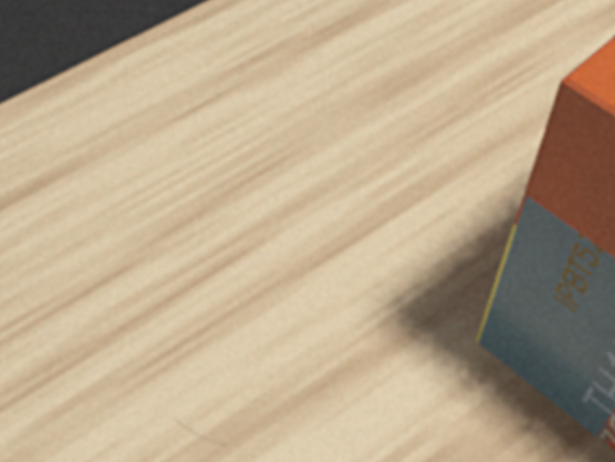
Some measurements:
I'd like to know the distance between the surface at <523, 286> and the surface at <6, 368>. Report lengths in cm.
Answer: roughly 11.8 centimeters
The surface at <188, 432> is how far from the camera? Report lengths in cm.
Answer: roughly 23.9 centimeters
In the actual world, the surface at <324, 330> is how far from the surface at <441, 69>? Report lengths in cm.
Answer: roughly 9.4 centimeters
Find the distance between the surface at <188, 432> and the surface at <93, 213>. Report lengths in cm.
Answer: roughly 6.7 centimeters
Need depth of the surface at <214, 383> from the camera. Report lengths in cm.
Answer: roughly 24.6 centimeters
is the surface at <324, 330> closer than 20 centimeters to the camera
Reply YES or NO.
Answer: NO
